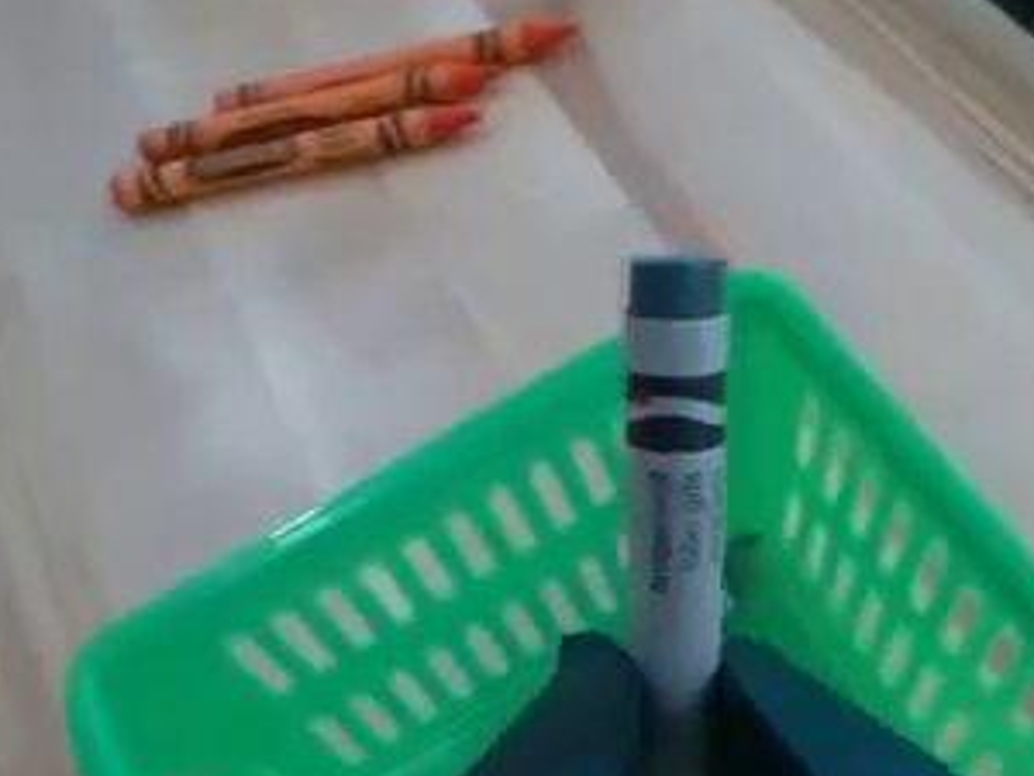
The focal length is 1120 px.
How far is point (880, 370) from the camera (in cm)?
21.3
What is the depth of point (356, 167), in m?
0.267
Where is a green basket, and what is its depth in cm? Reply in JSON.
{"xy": [298, 698], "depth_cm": 16.6}
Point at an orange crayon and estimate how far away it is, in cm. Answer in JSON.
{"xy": [360, 143], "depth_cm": 26.4}
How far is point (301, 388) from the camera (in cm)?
23.8
